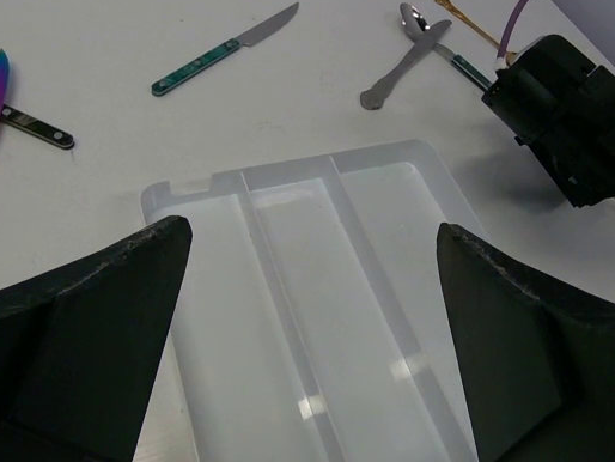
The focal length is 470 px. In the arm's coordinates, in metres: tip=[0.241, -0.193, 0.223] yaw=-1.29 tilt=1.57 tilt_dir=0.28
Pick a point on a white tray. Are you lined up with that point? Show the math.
White tray: at (314, 347)
Spot straight below the gripper: (230, 398)
Offset right in the picture ≈ 0.055 m
Offset up in the picture ≈ 0.038 m
Picture right, in the arm's axes = (cos(yaw), sin(yaw)) = (cos(-1.29), sin(-1.29)) = (0.277, -0.961)
Picture up, in the arm's axes = (-sin(yaw), cos(yaw)) = (0.961, 0.277)
Move = offset right * picture right + offset up * picture up = 0.055 * (0.277, -0.961) + 0.038 * (0.961, 0.277) = (0.052, -0.042) m
Target = tip + move = (0.241, -0.193) + (0.052, -0.042) = (0.293, -0.235) m
Distance to move = sqrt(0.052^2 + (-0.042)^2) = 0.067 m
Lined up (within 0.02 m)? 0.067 >= 0.02, so no
